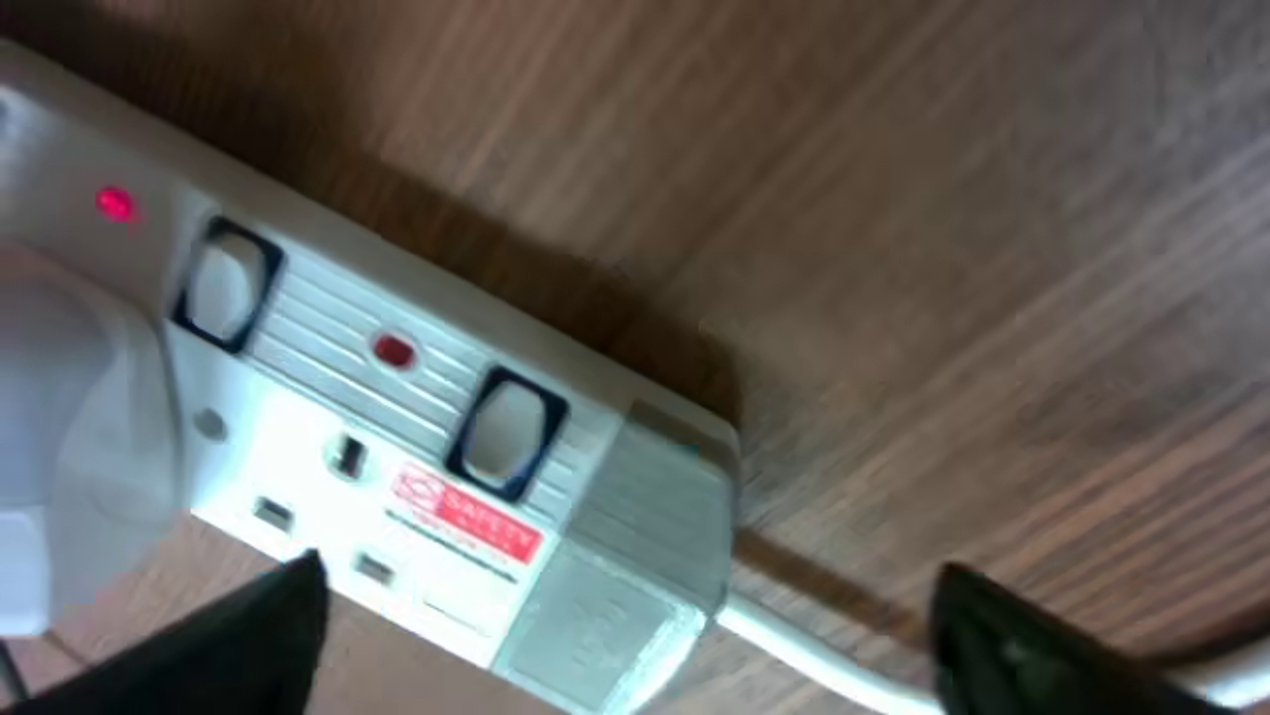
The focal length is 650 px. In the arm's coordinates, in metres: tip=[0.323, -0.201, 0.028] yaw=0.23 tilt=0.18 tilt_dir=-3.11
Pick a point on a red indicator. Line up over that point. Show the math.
Red indicator: at (116, 207)
Where the gripper would land: (644, 530)
Offset right in the image: about -0.092 m
Offset up in the image: about 0.050 m
Image right, in the arm's axes = (cos(yaw), sin(yaw)) = (cos(0.23), sin(0.23)) = (0.974, 0.228)
Image up, in the arm's axes = (-sin(yaw), cos(yaw)) = (-0.228, 0.974)
Move = offset right * image right + offset up * image up = -0.092 * (0.974, 0.228) + 0.050 * (-0.228, 0.974) = (-0.101, 0.028) m
Target = tip + move = (0.323, -0.201) + (-0.101, 0.028) = (0.222, -0.173) m
Length of the move = sqrt((-0.101)^2 + 0.028^2) = 0.105 m
Lined up already (within 0.02 m)? 0.105 >= 0.02, so no
